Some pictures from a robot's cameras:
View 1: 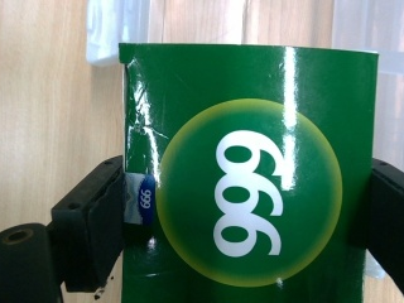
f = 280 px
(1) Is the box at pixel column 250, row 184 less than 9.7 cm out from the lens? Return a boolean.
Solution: True
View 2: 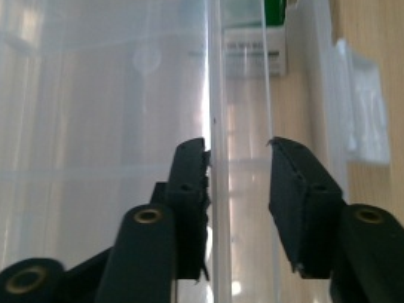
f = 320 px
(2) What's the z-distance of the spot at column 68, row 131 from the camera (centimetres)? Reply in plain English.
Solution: In camera coordinates, the spot at column 68, row 131 has a depth of 26.7 cm.
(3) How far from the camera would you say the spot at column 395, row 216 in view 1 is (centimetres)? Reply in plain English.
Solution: The camera is separated from the spot at column 395, row 216 in view 1 by 7.0 cm.
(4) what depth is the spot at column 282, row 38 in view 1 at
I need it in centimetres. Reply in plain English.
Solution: The estimated depth of the spot at column 282, row 38 in view 1 from the camera is 26.4 cm.
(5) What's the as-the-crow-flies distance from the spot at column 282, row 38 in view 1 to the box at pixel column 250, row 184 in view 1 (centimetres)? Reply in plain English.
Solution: The spot at column 282, row 38 in view 1 and the box at pixel column 250, row 184 in view 1 are 23.1 cm apart.
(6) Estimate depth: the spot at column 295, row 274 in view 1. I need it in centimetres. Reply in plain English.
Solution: The camera's distance to the spot at column 295, row 274 in view 1 comes out to 8.0 cm.
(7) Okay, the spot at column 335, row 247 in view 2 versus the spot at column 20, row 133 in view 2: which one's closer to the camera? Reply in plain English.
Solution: When the spot at column 335, row 247 in view 2 and the spot at column 20, row 133 in view 2 are compared by distance to the camera, the closer is the spot at column 335, row 247 in view 2.
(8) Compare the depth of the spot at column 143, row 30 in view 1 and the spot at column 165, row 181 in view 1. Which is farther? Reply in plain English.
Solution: Comparing the spot at column 143, row 30 in view 1 with the spot at column 165, row 181 in view 1, the object at greater depth is the spot at column 143, row 30 in view 1.
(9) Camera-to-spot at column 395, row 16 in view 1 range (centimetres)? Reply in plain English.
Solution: The camera sees the spot at column 395, row 16 in view 1 at a depth of 27.2 cm.
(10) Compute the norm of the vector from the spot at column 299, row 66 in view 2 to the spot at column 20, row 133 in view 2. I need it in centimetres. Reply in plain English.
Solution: Straight-line distance, the spot at column 299, row 66 in view 2 to the spot at column 20, row 133 in view 2: 24.5 cm.
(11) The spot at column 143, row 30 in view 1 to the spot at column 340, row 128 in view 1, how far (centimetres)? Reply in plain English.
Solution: Straight-line distance, the spot at column 143, row 30 in view 1 to the spot at column 340, row 128 in view 1: 13.5 cm.
